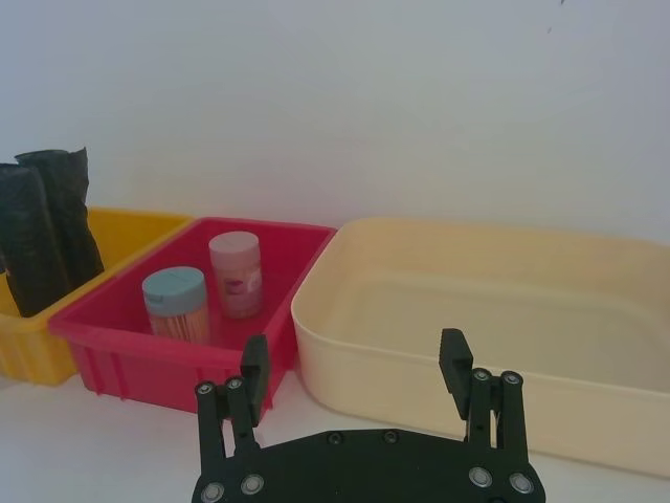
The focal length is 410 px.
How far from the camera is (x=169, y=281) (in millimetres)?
325

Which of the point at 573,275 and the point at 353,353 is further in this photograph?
the point at 573,275

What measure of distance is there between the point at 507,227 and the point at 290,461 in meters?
0.407

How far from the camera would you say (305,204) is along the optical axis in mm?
552

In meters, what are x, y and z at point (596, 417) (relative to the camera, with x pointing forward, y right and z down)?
(0.257, 0.163, 0.105)

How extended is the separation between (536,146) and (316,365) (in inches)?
12.90

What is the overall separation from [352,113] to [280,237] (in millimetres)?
168

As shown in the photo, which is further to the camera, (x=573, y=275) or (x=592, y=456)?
(x=573, y=275)

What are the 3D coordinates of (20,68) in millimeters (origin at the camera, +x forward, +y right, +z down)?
(563, -437, -252)

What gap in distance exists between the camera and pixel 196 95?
0.530 metres

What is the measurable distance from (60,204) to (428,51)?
0.407 m

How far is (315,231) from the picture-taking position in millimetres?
473

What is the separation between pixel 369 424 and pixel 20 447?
0.836 feet

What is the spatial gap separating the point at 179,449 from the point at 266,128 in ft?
1.234

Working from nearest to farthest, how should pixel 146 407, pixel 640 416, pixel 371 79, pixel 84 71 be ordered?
1. pixel 640 416
2. pixel 146 407
3. pixel 371 79
4. pixel 84 71

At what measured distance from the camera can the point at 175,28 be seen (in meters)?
0.497

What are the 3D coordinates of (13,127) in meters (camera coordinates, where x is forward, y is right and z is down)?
(0.614, -0.489, -0.187)

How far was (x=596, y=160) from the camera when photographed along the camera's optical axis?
0.423 metres

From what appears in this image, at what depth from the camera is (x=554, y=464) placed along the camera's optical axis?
279mm

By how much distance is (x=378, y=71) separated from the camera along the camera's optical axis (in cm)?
45.1

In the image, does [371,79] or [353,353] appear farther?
[371,79]

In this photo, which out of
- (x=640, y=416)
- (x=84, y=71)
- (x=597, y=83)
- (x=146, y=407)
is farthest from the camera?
(x=84, y=71)

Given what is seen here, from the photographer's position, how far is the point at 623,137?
40.7cm
